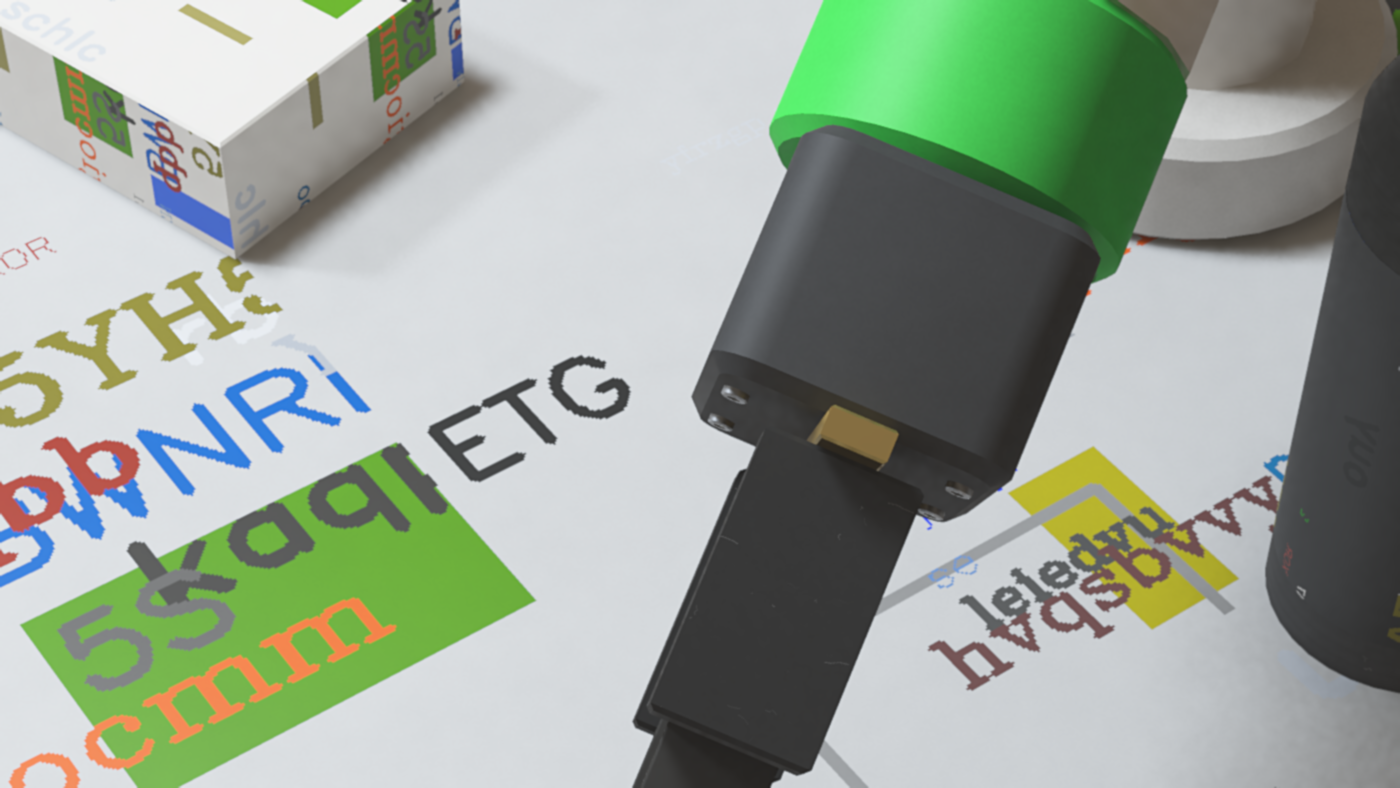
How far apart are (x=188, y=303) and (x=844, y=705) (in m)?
0.212

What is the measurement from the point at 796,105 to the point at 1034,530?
22.2 cm

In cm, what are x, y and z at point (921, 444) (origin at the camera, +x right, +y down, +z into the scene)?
(3.8, 0.9, 51.7)

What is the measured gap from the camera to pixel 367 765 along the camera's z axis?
2.256 feet

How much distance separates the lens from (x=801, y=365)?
1.694ft

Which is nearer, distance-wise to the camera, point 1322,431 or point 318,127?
point 1322,431

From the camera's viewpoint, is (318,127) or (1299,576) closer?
(1299,576)

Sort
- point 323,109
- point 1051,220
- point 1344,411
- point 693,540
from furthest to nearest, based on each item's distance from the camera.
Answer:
point 323,109
point 693,540
point 1344,411
point 1051,220

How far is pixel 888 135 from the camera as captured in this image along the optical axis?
529 mm

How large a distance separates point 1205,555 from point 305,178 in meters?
0.259

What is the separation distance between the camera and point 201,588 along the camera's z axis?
0.724 meters

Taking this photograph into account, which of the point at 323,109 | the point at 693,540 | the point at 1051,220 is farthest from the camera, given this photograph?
the point at 323,109

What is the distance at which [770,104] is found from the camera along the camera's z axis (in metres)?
0.851

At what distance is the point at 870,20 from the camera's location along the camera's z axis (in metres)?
0.538

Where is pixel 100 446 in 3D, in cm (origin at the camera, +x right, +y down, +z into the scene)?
(-14.9, 1.3, 75.7)

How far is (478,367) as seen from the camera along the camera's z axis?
0.777 metres

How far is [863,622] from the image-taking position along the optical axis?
511mm

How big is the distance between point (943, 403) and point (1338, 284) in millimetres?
166

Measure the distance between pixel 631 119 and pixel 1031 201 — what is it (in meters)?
0.329

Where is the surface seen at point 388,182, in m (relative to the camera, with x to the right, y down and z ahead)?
(-0.085, -0.057, 0.827)

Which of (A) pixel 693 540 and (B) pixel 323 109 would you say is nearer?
(A) pixel 693 540

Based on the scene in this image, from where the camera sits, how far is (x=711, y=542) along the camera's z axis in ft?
1.862

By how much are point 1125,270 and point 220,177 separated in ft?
0.780
